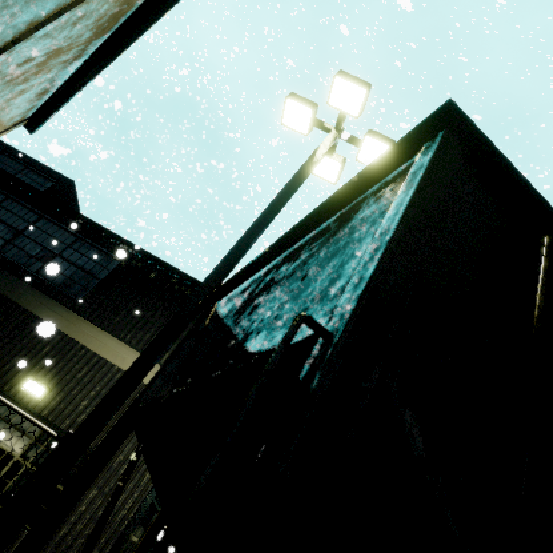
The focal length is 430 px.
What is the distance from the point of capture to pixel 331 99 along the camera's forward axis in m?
7.82

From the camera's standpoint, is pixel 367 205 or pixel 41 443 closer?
pixel 367 205

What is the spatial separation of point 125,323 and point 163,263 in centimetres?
178

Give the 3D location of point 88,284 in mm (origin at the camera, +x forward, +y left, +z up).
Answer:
(11107, 4623, -148)

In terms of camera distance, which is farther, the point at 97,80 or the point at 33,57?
the point at 97,80

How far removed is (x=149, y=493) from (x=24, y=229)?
7400 mm

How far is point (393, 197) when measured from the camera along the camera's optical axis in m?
1.66

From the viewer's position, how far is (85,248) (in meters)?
11.7

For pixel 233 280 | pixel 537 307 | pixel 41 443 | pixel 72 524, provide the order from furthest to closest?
1. pixel 41 443
2. pixel 72 524
3. pixel 233 280
4. pixel 537 307

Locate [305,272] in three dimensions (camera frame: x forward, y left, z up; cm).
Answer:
(198, -14, 2)

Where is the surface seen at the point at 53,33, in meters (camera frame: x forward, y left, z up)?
(1.68, 0.87, 0.96)

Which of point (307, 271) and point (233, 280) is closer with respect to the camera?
point (307, 271)

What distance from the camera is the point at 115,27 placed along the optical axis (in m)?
2.18

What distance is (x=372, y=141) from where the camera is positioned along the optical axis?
8.03 m

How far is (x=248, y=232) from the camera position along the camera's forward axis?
655cm

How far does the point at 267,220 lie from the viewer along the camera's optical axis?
6.73 m

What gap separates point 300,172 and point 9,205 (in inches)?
352

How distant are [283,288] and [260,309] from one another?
174 millimetres

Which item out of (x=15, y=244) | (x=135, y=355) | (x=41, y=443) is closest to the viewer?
(x=41, y=443)

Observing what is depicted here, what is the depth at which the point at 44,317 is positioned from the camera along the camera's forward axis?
33.9 ft

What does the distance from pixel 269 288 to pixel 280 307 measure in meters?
0.51

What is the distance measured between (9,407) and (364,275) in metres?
4.27

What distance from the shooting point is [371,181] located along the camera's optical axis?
2095 mm
